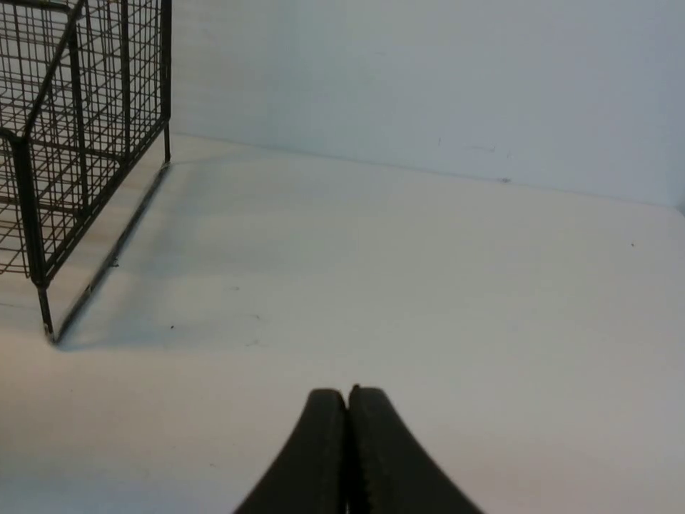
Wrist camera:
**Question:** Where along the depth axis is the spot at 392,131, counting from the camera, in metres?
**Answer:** 0.573 metres

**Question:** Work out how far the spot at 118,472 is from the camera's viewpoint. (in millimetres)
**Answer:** 280 millimetres

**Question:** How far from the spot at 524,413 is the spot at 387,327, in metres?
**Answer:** 0.093 metres

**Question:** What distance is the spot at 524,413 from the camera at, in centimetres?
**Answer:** 35.0 centimetres

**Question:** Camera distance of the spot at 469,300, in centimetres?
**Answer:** 43.2 centimetres

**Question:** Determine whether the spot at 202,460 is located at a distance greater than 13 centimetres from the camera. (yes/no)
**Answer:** yes

